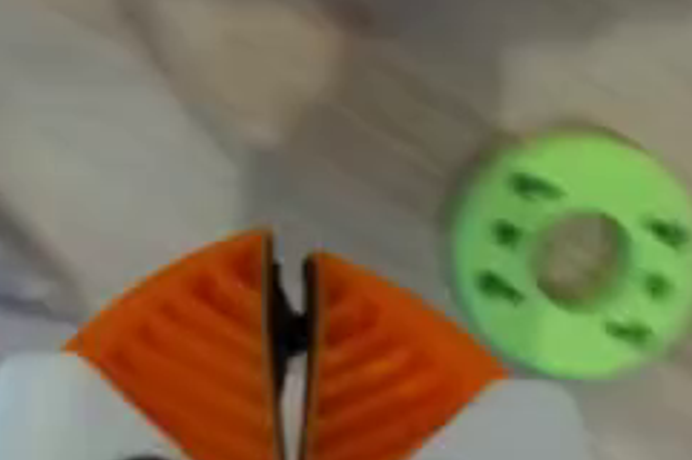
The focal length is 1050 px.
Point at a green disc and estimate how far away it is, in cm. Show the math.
Position in the image: (569, 176)
Edges: (578, 133), (578, 378)
Apparent span = 378 - 133 = 245 px
Physical span ≈ 9.2 cm
Depth = focal length × physical span / apparent span = 1050 × 9.2 / 245 = 39.4 cm
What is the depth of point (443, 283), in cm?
40.6
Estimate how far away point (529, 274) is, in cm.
38.5
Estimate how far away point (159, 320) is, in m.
0.167
